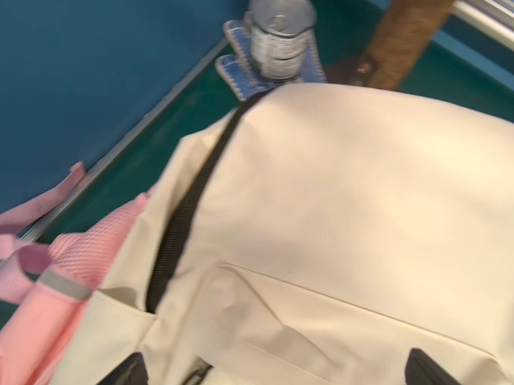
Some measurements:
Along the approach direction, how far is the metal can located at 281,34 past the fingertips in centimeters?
26.8 cm.
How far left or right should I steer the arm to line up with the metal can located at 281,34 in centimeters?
0.4 cm right.
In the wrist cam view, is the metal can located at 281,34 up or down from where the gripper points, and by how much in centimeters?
11.1 cm up.
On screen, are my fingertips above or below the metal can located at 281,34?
Below.
